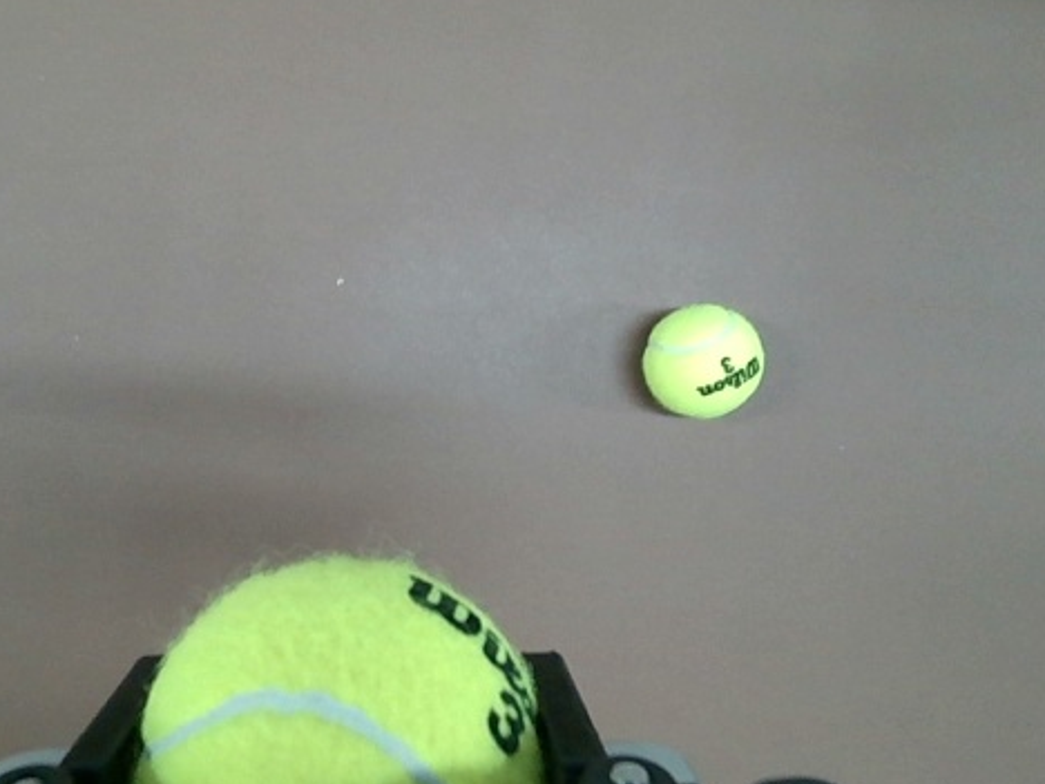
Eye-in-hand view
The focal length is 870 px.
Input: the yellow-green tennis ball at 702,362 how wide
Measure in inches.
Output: 2.7 inches
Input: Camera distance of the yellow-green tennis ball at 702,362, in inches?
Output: 19.5 inches
